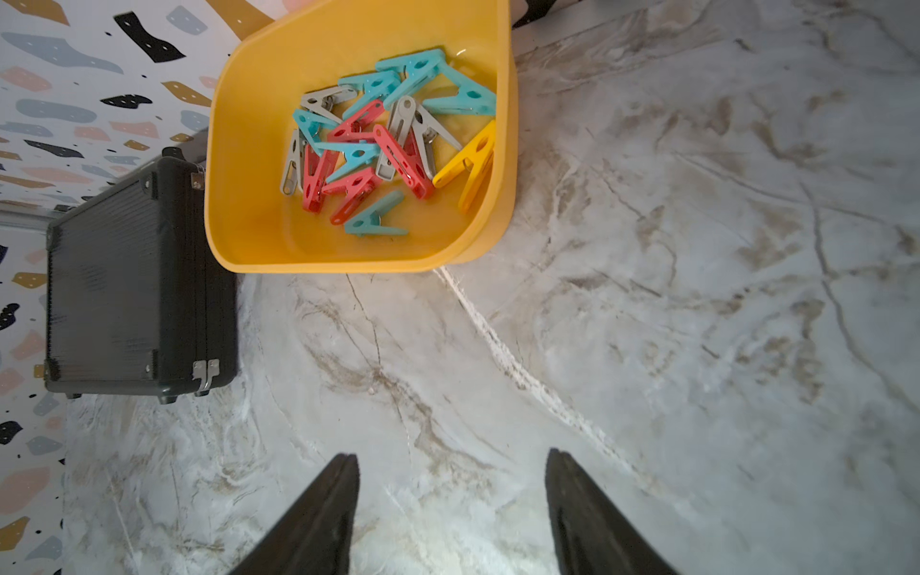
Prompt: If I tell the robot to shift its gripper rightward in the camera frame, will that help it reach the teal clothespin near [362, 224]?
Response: no

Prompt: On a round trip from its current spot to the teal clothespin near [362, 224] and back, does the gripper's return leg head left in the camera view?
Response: no

